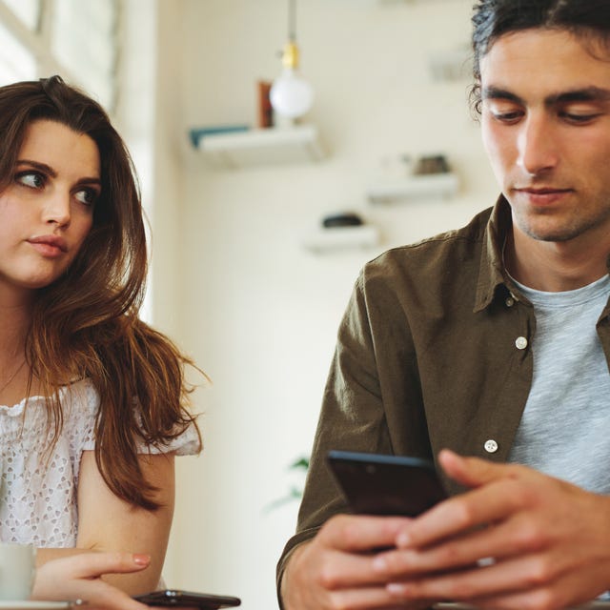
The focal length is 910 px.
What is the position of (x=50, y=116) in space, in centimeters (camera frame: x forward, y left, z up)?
(180, 50, 37)

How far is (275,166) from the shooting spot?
4.28 m

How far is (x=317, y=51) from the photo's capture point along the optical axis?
4.32m

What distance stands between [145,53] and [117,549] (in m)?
3.09

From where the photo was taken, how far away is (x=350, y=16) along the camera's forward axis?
4.30 meters

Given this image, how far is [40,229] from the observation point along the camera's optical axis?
1675 mm

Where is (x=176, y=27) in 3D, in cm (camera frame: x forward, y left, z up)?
(447, 63, 136)

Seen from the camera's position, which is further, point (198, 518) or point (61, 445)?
point (198, 518)

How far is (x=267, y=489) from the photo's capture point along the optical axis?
4039mm

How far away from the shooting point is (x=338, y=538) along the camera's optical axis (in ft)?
2.89

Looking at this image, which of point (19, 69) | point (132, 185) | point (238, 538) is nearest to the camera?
point (132, 185)

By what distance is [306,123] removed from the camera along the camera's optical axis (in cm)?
427

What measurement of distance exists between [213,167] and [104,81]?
2.12ft

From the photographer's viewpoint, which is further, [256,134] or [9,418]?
[256,134]

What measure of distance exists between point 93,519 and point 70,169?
25.8 inches

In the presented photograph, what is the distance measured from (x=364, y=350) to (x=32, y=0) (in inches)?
99.4

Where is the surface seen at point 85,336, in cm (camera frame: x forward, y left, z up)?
(178, 43, -6)

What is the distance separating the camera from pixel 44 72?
340 centimetres

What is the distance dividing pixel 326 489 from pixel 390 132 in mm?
3090

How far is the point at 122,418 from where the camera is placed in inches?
65.7

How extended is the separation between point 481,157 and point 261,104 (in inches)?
40.2

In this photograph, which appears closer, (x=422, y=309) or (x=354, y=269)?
(x=422, y=309)

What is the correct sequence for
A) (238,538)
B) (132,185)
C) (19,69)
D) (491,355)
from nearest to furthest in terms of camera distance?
(491,355)
(132,185)
(19,69)
(238,538)
